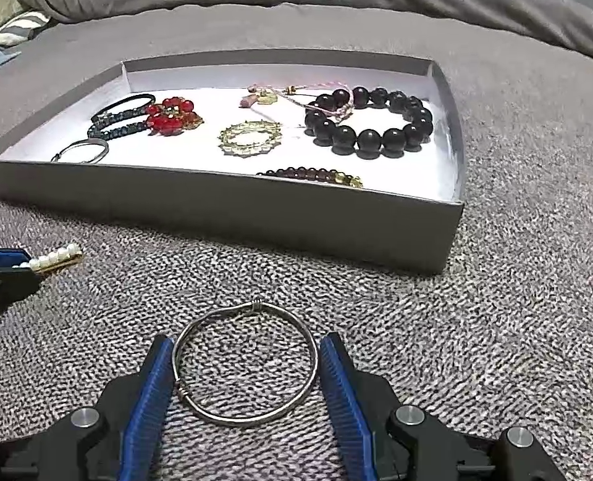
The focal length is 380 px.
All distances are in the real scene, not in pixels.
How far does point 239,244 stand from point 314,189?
45 millimetres

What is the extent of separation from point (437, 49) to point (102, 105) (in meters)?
0.39

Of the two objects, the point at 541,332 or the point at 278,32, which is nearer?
the point at 541,332

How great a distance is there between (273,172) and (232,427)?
13.4 centimetres

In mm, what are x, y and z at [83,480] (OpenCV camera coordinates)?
(-37, 44, 51)

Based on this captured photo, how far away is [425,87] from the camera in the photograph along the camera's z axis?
0.870 ft

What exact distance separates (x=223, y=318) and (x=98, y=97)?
0.28 m

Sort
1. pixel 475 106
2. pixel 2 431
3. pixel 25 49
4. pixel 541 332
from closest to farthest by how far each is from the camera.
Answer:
pixel 2 431, pixel 541 332, pixel 475 106, pixel 25 49

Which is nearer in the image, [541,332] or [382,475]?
[382,475]

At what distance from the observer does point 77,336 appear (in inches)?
4.91

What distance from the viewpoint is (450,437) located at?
0.226 ft

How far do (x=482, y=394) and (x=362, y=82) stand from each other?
0.25 metres

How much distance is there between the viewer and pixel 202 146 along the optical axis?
23.7 centimetres

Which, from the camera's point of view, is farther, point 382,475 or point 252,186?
point 252,186

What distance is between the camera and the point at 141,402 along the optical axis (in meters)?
0.08

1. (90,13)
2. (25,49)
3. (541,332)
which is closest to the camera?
(541,332)

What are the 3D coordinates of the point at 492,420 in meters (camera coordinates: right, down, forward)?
(0.063, 0.054, 0.098)

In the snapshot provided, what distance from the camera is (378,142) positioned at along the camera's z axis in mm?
210

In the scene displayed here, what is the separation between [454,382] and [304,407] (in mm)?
49

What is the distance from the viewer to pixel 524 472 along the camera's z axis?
2.16 inches

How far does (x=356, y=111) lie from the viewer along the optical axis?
10.19 inches

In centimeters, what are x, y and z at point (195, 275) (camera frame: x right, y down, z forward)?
(-4.0, 1.4, 14.9)

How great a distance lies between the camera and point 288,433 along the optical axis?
3.96 inches
